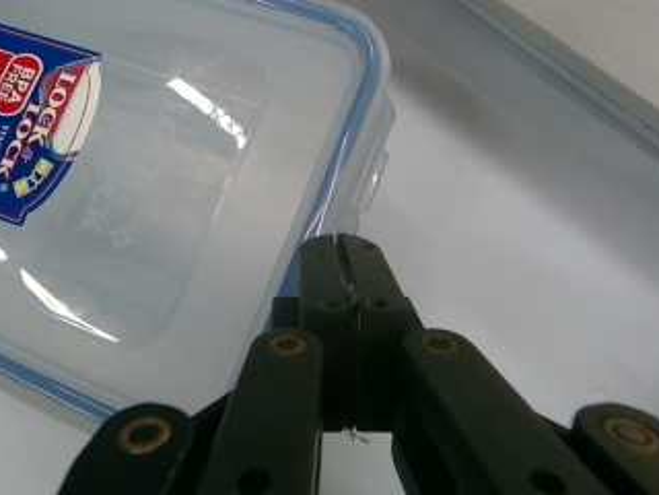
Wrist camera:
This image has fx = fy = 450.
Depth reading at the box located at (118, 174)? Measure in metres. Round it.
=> roughly 0.11 metres
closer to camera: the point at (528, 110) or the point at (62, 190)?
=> the point at (62, 190)
